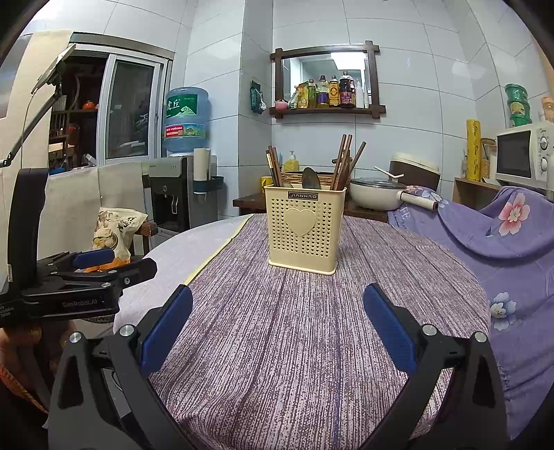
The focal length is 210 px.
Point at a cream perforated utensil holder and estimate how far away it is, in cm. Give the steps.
Location: (304, 219)
Edge pixels: (268, 229), (339, 232)
Size in pixels = sqrt((339 - 268)^2 + (232 - 229)^2) = 71 px
Physical size: about 13.2 cm
Distance from the camera = focal length * physical size / size in pixels = 210 * 13.2 / 71 = 39.0 cm
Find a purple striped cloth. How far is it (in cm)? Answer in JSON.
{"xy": [277, 358], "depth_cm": 19.9}
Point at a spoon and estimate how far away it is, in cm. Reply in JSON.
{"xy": [310, 180], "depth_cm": 40.3}
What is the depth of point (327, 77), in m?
1.138
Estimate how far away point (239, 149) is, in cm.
114.6
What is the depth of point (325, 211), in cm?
34.9
